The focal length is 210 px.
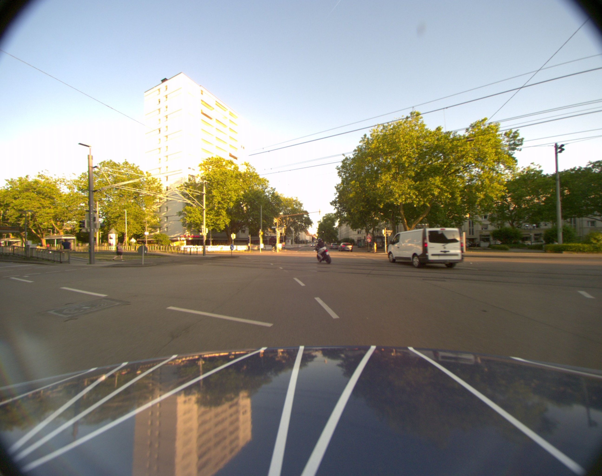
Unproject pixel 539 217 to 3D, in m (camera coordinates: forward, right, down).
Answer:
(40.07, 45.03, -4.31)

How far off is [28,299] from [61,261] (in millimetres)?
14110

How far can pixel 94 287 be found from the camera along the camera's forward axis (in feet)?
27.0

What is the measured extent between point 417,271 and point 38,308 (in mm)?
13605

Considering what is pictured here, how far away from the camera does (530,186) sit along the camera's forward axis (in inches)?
1596

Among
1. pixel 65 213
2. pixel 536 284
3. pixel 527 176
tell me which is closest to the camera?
pixel 536 284

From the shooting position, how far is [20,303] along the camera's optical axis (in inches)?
250

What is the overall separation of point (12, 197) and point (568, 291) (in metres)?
86.6

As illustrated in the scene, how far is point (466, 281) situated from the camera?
305 inches

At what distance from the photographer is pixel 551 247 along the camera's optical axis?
75.5 feet

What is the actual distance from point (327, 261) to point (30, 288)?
1317 centimetres

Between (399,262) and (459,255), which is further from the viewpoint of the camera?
(399,262)

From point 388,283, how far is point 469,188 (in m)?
30.7

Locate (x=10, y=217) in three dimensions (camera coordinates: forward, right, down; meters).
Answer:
(56.14, -77.51, -5.95)

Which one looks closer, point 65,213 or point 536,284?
point 536,284

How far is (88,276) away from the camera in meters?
11.0

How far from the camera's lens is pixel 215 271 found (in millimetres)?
11652

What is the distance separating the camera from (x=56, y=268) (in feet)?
47.0

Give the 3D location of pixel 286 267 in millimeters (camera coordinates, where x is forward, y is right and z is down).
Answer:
(12806, -930, 1622)

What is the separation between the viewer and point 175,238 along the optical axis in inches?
2084

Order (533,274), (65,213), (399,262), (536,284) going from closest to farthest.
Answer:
1. (536,284)
2. (533,274)
3. (399,262)
4. (65,213)

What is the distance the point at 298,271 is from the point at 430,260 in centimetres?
606

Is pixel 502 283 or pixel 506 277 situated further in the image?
pixel 506 277
